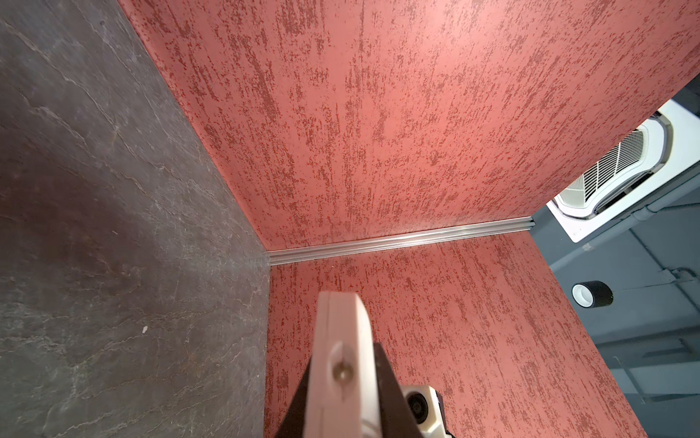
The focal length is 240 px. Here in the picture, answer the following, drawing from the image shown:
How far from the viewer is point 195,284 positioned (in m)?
0.36

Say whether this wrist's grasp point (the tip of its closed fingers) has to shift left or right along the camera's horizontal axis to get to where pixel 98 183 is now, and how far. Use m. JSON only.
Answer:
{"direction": "left", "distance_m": 0.223}

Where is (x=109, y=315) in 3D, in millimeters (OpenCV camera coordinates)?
(-210, 81, 218)

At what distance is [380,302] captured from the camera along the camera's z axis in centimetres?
77.6

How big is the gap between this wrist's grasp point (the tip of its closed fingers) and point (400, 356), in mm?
699

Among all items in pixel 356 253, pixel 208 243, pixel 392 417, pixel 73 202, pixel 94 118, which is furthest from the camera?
pixel 356 253

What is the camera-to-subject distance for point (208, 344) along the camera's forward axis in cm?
37.4

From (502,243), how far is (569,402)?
0.44 meters

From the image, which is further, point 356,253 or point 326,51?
point 356,253

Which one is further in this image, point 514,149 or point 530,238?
point 530,238

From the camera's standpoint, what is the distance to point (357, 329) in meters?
0.07

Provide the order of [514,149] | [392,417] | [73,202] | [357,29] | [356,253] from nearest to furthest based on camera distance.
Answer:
[392,417], [73,202], [357,29], [514,149], [356,253]

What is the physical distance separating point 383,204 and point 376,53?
1.258 feet

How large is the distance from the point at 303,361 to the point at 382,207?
46.3 centimetres

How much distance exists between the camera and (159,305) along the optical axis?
0.28 meters

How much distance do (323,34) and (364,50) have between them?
62mm

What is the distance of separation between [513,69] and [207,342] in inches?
25.18

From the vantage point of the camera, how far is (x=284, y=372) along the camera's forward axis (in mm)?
678

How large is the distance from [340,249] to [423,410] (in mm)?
643

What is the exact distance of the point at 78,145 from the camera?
206 millimetres

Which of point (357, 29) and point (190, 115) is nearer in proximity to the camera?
point (357, 29)

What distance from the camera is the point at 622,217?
165.3 centimetres

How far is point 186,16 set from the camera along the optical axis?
12.08 inches

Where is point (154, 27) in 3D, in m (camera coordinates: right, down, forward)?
(-0.244, -0.225, 0.311)

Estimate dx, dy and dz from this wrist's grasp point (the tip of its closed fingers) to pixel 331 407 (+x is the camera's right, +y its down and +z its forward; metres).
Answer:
(-0.003, -0.010, -0.037)

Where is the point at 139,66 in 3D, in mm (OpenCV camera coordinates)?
(-244, -165, 288)

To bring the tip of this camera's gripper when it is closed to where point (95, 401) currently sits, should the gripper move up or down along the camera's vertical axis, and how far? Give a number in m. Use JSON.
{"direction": "down", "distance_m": 0.088}
